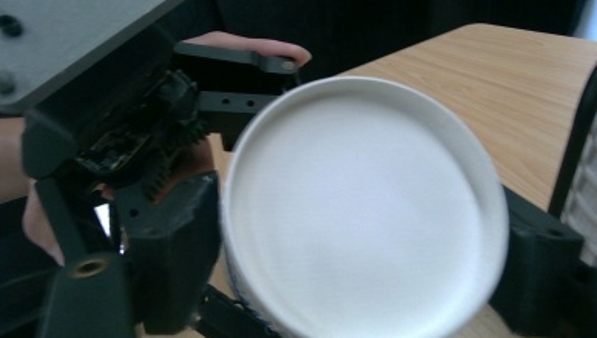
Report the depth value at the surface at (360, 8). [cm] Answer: 127.7 cm
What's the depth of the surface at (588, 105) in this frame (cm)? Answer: 12.5 cm
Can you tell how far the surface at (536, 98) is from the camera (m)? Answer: 0.346 m
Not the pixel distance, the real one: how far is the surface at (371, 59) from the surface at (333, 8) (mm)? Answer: 287 mm
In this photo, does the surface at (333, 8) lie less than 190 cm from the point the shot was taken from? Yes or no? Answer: yes
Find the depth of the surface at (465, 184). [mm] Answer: 75 mm
